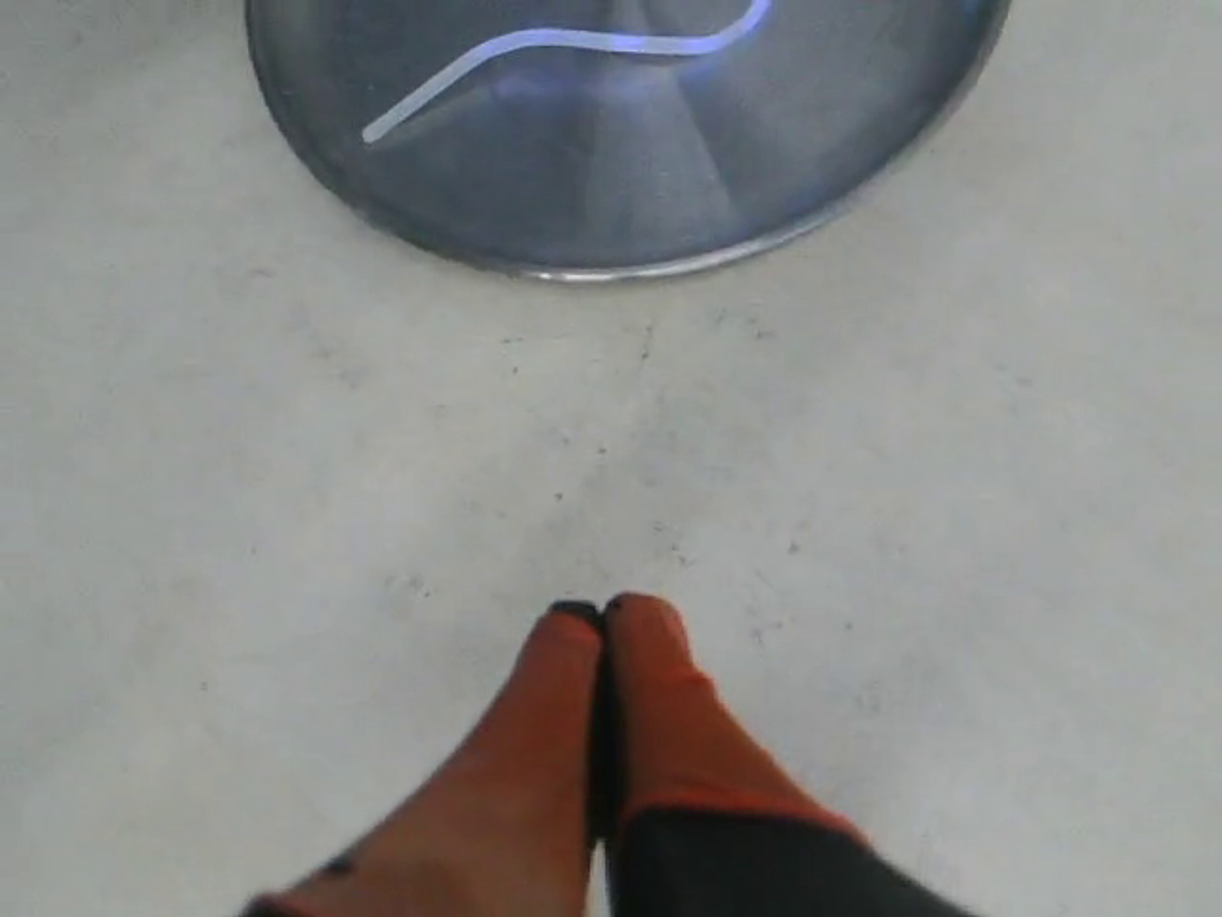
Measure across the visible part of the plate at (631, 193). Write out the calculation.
Actual size: about 20.4 cm
Edge pixels: (289, 141), (913, 141)
Size in pixels = 913 - 289 = 624 px
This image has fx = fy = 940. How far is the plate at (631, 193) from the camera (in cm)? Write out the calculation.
Depth = focal length * actual size / size in pixels = 940 * 20.4 / 624 = 30.7 cm
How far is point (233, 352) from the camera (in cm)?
31.4
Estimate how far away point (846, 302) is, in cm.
29.3
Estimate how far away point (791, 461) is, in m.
0.278
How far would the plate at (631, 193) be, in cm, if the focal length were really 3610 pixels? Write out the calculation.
Depth = focal length * actual size / size in pixels = 3610 * 20.4 / 624 = 118.0 cm
